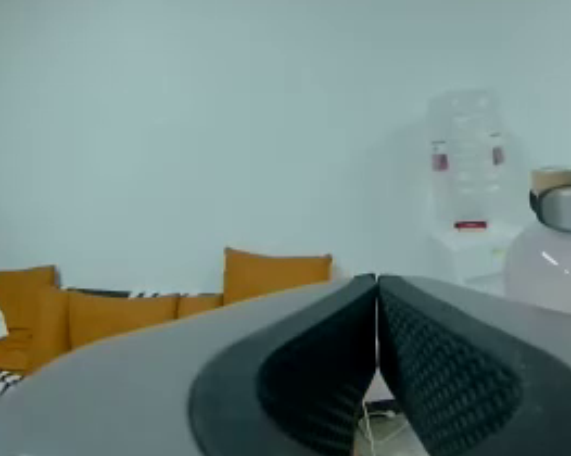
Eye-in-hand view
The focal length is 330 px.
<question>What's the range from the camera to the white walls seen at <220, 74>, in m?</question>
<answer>1.376</answer>
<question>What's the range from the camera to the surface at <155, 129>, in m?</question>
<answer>1.476</answer>
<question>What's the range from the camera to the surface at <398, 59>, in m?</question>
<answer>1.228</answer>
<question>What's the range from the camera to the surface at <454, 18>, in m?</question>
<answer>1.135</answer>
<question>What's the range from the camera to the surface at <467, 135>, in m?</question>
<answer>0.988</answer>
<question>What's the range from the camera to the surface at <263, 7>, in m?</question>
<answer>1.280</answer>
